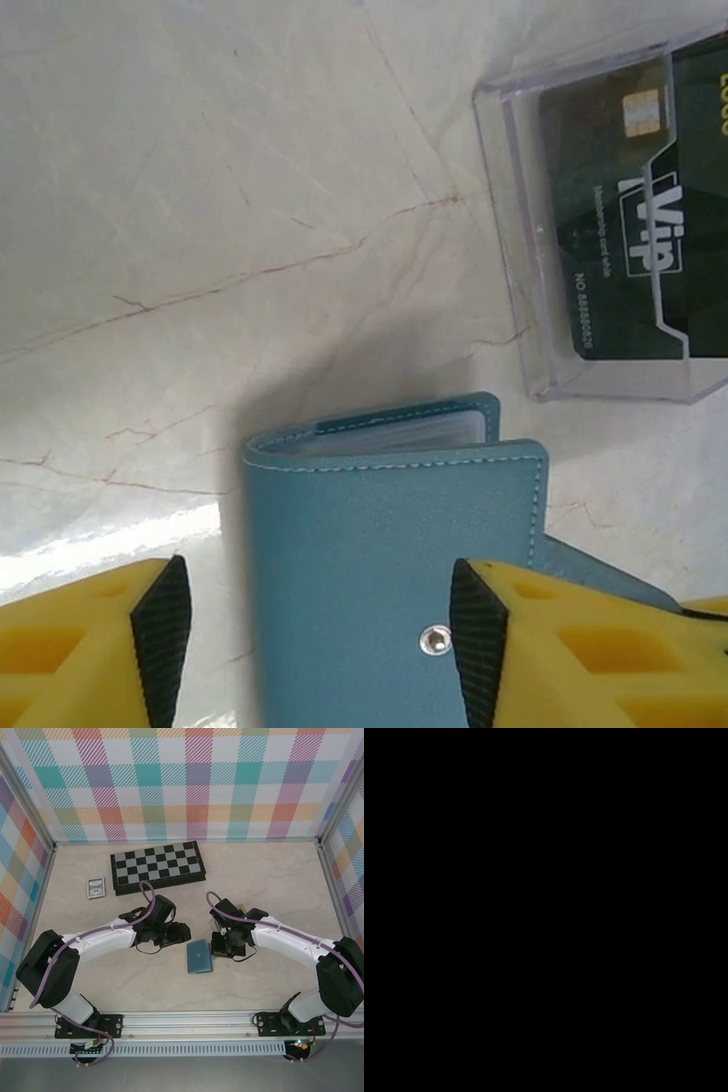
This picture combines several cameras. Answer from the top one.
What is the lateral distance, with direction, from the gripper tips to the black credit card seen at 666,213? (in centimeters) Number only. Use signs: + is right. 10.0
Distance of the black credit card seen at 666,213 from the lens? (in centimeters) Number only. 16.9
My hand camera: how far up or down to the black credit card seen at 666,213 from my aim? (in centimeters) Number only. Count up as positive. 3.7
